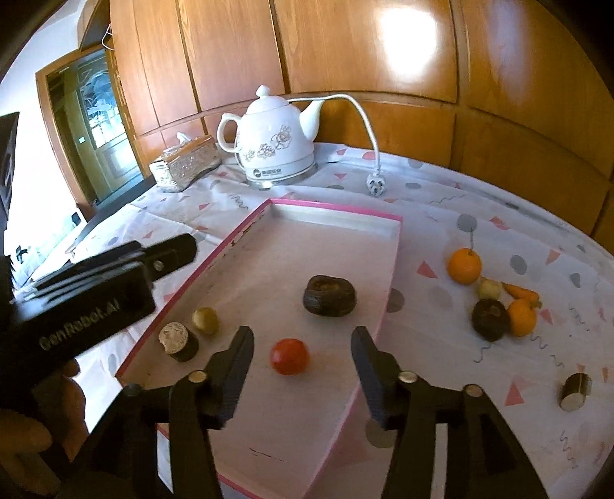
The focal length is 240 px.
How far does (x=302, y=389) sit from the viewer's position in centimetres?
16.2

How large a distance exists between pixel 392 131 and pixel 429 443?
19.28 inches

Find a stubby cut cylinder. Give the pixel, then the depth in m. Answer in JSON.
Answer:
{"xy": [179, 342], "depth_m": 0.178}

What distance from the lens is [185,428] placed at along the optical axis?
50mm

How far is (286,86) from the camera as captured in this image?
0.435m

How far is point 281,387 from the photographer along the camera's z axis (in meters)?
0.165

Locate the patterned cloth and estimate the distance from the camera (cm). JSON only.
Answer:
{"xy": [441, 215], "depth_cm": 28.2}

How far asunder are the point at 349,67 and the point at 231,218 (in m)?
0.375

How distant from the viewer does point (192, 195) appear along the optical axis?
47.1 cm

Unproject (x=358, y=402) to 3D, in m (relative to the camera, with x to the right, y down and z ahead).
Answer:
(0.042, 0.099, 0.151)

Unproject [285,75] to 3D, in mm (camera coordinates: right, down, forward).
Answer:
(-38, -448, 415)

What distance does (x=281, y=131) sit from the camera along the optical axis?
355 millimetres

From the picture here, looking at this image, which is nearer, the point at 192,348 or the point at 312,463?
the point at 312,463

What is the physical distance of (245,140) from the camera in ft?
1.225

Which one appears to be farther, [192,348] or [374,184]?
[374,184]

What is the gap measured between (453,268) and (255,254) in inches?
8.96

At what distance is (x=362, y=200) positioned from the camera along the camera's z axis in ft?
1.030

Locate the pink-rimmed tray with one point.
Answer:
[384,291]

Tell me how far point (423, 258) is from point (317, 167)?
307 mm

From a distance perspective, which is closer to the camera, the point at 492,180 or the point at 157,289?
the point at 157,289
